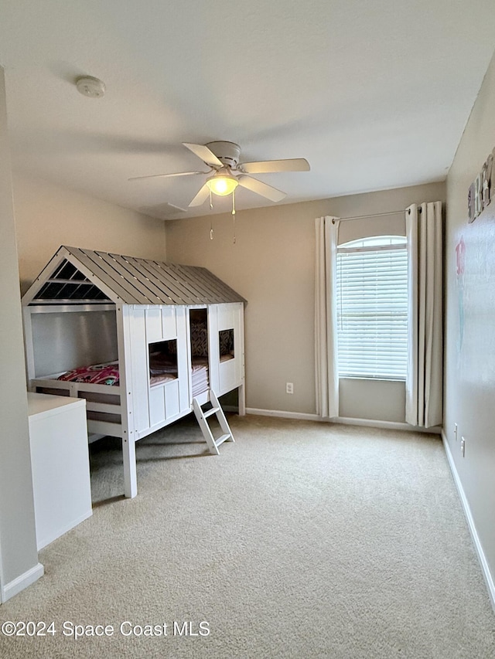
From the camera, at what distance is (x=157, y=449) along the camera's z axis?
3.54 meters

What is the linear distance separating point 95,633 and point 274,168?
8.67ft

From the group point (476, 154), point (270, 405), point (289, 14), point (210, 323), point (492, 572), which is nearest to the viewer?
point (289, 14)

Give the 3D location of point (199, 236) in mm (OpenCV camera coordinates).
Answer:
(-624, -1227, 4672)

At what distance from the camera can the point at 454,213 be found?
289 cm

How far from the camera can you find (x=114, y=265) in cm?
295

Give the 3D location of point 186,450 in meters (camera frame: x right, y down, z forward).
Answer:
(-0.59, 1.19, 3.49)

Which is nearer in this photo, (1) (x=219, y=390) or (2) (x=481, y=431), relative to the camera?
(2) (x=481, y=431)

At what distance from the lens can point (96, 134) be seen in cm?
232

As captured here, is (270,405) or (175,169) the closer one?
(175,169)

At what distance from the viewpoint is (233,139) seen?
2475mm

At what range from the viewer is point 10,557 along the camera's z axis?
1.77 m

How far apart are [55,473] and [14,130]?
85.6 inches

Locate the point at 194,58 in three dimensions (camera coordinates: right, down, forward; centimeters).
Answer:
(-25, -126, 166)

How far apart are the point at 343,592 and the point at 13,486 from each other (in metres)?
1.70

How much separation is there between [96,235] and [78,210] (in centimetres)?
30

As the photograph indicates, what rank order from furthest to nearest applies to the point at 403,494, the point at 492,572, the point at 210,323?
the point at 210,323
the point at 403,494
the point at 492,572

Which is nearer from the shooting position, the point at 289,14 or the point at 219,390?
the point at 289,14

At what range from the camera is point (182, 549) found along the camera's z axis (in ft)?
6.81

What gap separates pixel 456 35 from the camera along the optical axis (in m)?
1.55

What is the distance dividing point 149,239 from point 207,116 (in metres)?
2.60

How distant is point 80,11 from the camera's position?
4.50 ft

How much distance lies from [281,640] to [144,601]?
0.67 m
